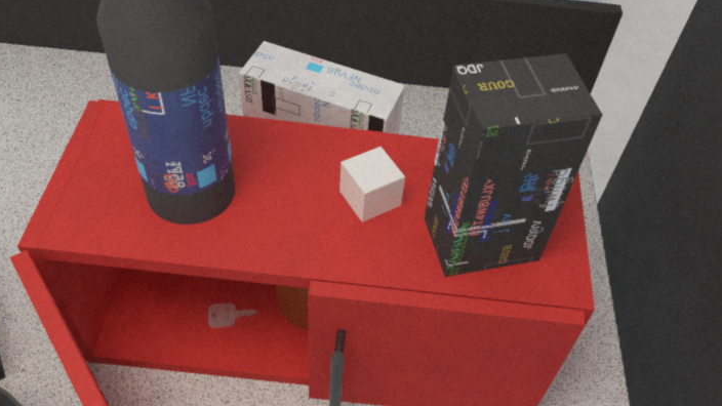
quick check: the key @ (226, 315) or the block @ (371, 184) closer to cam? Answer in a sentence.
The block is closest.
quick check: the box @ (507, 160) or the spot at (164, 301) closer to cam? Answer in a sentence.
The box @ (507, 160) is closest.
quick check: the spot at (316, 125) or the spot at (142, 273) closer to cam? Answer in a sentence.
The spot at (316, 125) is closest.
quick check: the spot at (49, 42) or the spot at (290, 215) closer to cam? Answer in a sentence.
The spot at (290, 215) is closest.
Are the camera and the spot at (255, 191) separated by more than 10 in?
Yes.
